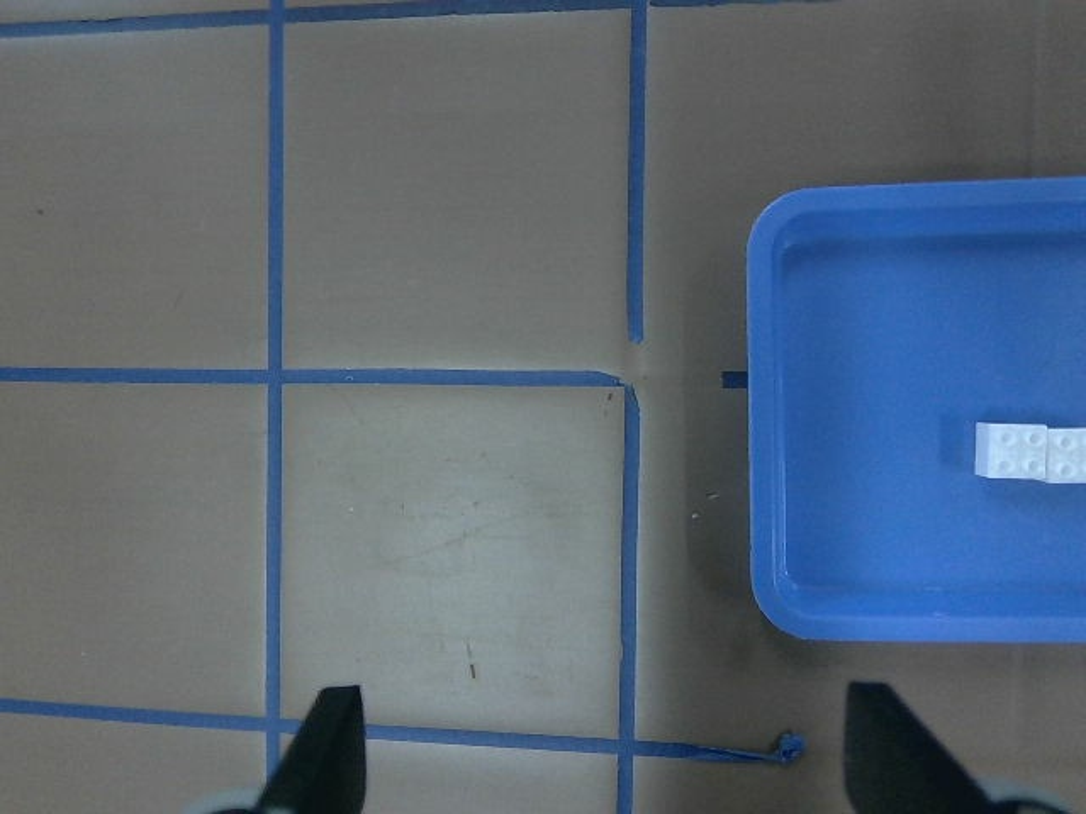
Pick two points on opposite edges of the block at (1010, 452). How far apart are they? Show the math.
Real span ≈ 3.1 cm
Edges: (1010, 476), (1012, 424)
Apparent span = sqrt((1012 - 1010)^2 + (476 - 424)^2) = 52 px
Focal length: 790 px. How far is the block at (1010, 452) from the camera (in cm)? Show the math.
Depth = focal length * real span / apparent span = 790 * 3.1 / 52 = 47.1 cm
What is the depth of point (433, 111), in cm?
51.7
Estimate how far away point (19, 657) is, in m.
0.560
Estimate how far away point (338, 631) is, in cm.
53.2
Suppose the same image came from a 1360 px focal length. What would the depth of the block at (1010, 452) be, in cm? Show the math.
Depth = focal length * real span / apparent span = 1360 * 3.1 / 52 = 81.1 cm
